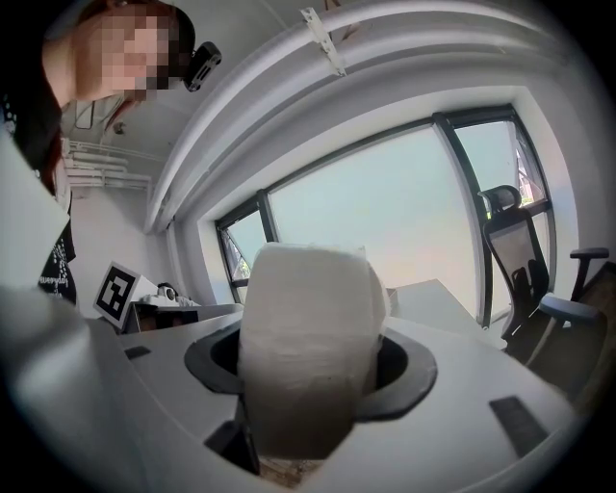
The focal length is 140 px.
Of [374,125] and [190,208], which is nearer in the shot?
[374,125]

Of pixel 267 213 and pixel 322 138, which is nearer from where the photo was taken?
pixel 322 138

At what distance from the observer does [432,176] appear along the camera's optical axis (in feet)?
2.676

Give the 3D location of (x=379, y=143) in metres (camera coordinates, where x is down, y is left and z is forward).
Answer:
(-0.773, -0.540, 0.935)

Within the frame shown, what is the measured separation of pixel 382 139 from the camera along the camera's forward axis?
87.9 cm

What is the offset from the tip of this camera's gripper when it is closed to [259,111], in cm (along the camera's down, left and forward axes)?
(-85.1, 29.7, 56.4)

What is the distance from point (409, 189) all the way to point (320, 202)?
0.711 metres

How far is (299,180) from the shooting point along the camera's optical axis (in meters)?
1.267

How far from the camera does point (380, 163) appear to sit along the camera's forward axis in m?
0.966

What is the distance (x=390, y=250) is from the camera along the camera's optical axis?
1020 millimetres

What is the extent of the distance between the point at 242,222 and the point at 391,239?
161.1 cm

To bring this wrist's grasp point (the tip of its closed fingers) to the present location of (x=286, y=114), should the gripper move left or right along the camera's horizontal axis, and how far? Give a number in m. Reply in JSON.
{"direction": "left", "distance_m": 0.153}

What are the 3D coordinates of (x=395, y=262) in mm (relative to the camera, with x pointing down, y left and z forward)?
(142, -649, 1013)

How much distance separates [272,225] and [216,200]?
25.91 inches

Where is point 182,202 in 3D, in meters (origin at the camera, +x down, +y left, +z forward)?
(-0.490, 1.519, 1.375)

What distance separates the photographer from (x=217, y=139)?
0.756 m

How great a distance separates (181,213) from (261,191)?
132.3cm

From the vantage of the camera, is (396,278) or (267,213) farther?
(267,213)

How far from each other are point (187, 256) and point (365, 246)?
235.8 cm

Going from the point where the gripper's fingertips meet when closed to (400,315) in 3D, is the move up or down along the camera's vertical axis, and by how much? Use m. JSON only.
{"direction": "down", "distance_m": 0.213}

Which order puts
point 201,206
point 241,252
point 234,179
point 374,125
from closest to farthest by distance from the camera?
point 374,125 < point 234,179 < point 201,206 < point 241,252

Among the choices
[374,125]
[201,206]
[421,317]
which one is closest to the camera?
[421,317]

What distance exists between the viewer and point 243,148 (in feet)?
3.273

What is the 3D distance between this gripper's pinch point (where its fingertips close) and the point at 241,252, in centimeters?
198.6

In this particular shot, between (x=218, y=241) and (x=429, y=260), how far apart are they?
2.259 m

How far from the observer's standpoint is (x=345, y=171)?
109.0cm

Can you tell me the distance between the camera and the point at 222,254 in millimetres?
1745
